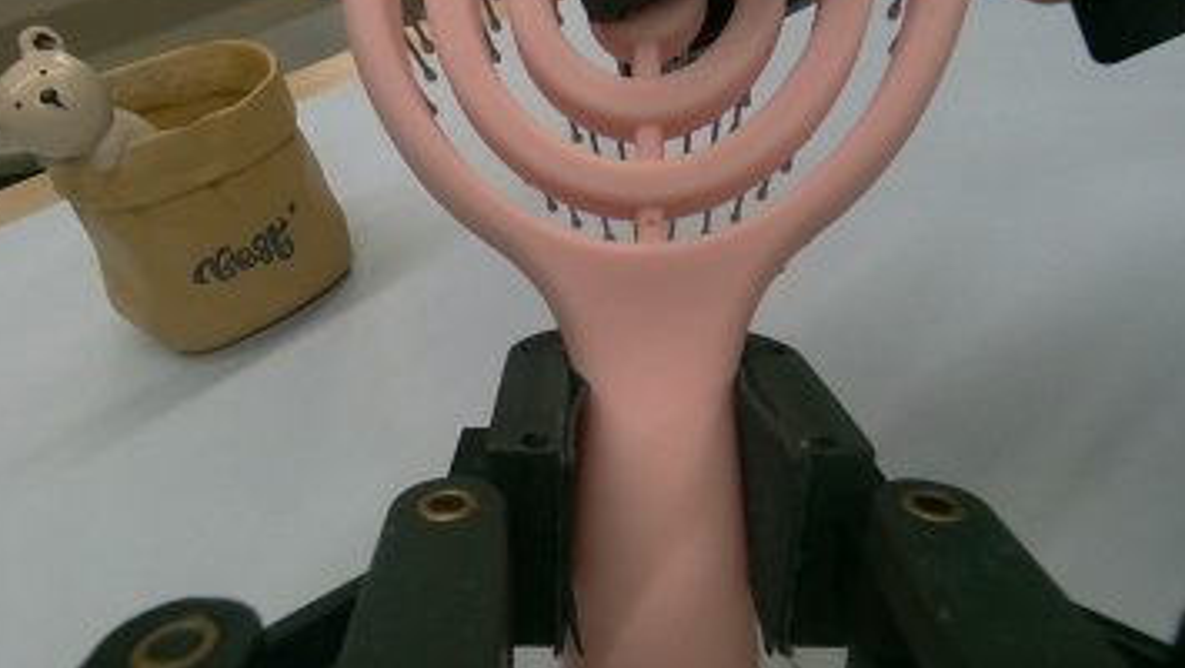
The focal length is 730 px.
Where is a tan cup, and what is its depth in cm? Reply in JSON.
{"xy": [211, 222], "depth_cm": 22.2}
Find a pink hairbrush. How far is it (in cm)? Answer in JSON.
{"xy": [649, 292], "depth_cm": 8.0}
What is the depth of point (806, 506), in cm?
7.0
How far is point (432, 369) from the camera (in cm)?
23.5
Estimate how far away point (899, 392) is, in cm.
20.5
